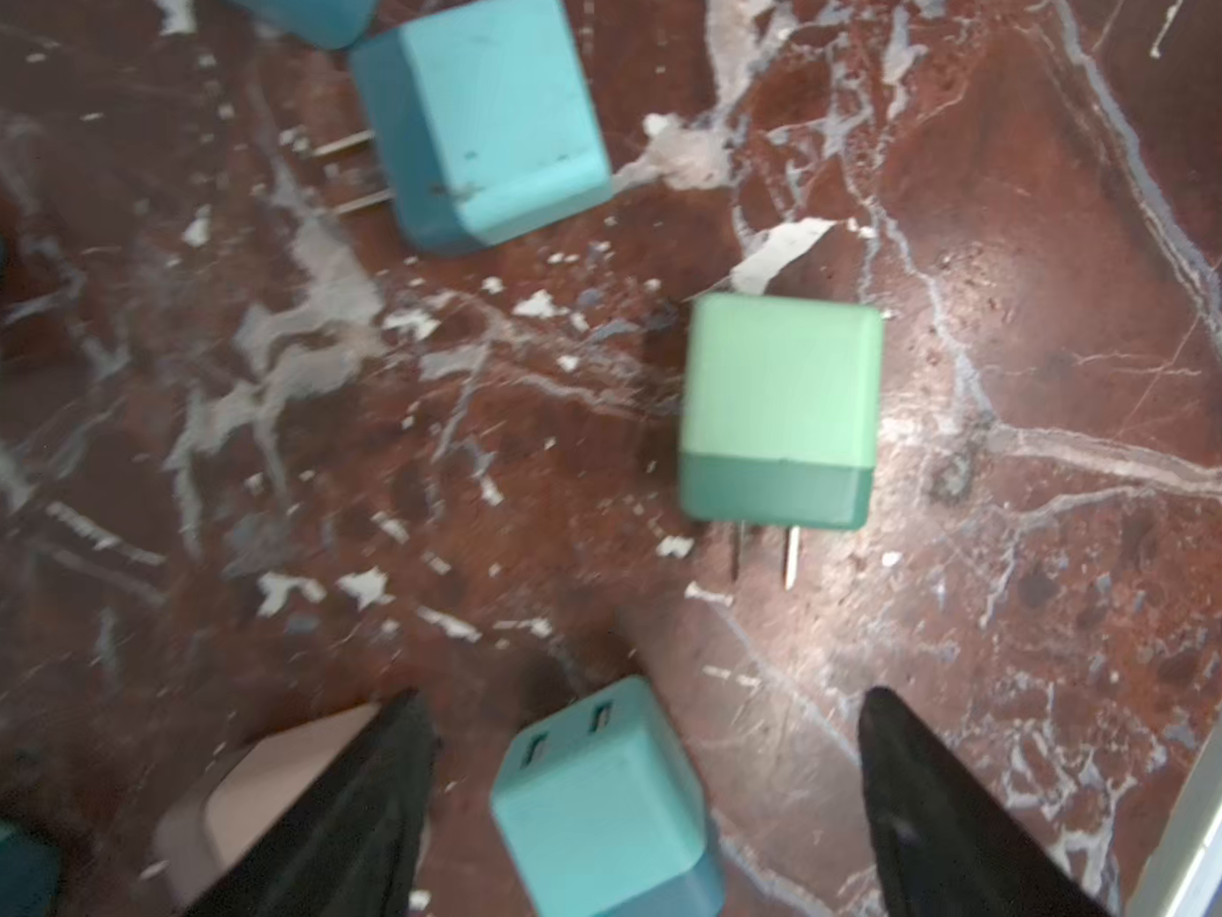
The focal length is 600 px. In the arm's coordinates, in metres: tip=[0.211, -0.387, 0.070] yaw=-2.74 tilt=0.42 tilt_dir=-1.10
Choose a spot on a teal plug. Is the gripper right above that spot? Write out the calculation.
Teal plug: at (609, 794)
Going straight down, the gripper lands at: (649, 582)
Gap right in the picture ≈ -0.009 m
Gap up in the picture ≈ -0.035 m
Picture right, in the arm's axes = (cos(yaw), sin(yaw)) = (cos(-2.74), sin(-2.74)) = (-0.920, -0.391)
Picture up, in the arm's axes = (-sin(yaw), cos(yaw)) = (0.391, -0.920)
Move = gap right × picture right + gap up × picture up = -0.009 × (-0.920, -0.391) + (-0.035) × (0.391, -0.920) = (-0.005, 0.036) m
New position = tip + move = (0.211, -0.387) + (-0.005, 0.036) = (0.206, -0.351) m
Length of the move = √((-0.005)² + 0.036²) = 0.036 m
Lined up (within 0.02 m)? 0.036 ≥ 0.02, so no
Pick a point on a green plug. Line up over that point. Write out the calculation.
Green plug: at (779, 408)
Going straight down, the gripper lands at: (649, 582)
Gap right in the picture ≈ 0.028 m
Gap up in the picture ≈ 0.046 m
Picture right, in the arm's axes = (cos(yaw), sin(yaw)) = (cos(-2.74), sin(-2.74)) = (-0.920, -0.391)
Picture up, in the arm's axes = (-sin(yaw), cos(yaw)) = (0.391, -0.920)
Move = gap right × picture right + gap up × picture up = 0.028 × (-0.920, -0.391) + 0.046 × (0.391, -0.920) = (-0.008, -0.053) m
New position = tip + move = (0.211, -0.387) + (-0.008, -0.053) = (0.203, -0.440) m
Length of the move = √((-0.008)² + (-0.053)²) = 0.054 m
Lined up before moving (within 0.02 m)? 0.054 ≥ 0.02, so no
